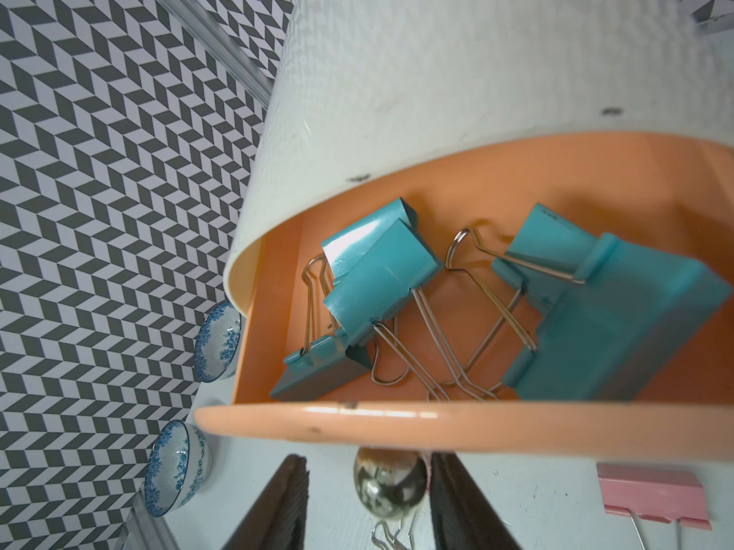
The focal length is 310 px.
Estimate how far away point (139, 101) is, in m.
0.490
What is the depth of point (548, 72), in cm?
6.5
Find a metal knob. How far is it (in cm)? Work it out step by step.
Pixel: (390, 481)
Endpoints: (354, 482), (426, 487)
Size in the image = √((426 − 354)² + (487 − 482)²) = 72 px
Actual size ≈ 1.9 cm
Depth = focal length × actual size / size in the image = 310 × 1.9 / 72 = 8.2 cm
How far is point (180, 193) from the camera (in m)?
0.556
